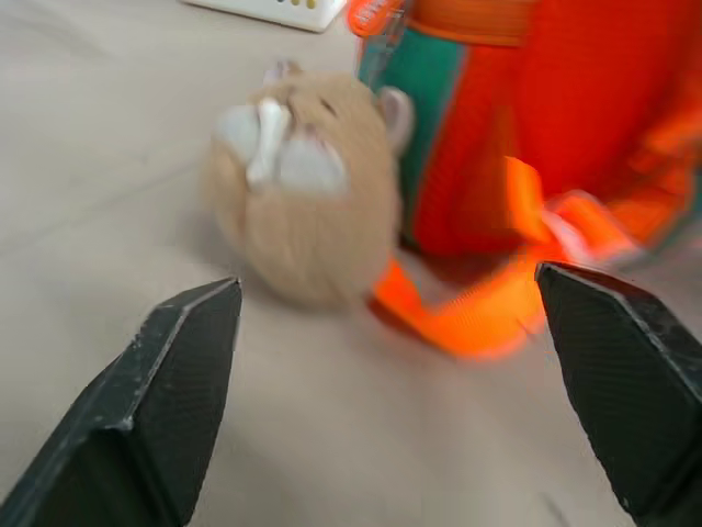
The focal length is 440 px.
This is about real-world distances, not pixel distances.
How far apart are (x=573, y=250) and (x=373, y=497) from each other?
98 mm

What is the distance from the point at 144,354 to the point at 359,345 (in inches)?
3.89

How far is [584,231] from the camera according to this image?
145 millimetres

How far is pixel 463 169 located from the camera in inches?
6.34

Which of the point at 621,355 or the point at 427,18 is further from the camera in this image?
the point at 427,18

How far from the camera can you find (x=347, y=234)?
0.14 m

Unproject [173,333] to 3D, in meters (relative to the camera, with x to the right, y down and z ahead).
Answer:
(-0.028, 0.011, 0.068)

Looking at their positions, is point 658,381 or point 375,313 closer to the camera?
point 658,381

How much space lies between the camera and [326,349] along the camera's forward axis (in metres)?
0.15

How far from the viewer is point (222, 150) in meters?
0.14

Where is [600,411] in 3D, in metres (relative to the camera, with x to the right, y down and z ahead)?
(0.044, 0.026, 0.076)

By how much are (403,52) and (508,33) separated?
0.04 metres

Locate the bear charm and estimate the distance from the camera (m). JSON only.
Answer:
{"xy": [302, 187], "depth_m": 0.138}

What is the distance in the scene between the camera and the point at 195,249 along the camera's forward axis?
0.18 meters

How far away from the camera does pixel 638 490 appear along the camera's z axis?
6.7 cm

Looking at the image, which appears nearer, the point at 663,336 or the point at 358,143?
the point at 663,336

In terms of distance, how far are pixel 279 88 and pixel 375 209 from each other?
5.4 cm

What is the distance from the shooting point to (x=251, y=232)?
14.1 centimetres
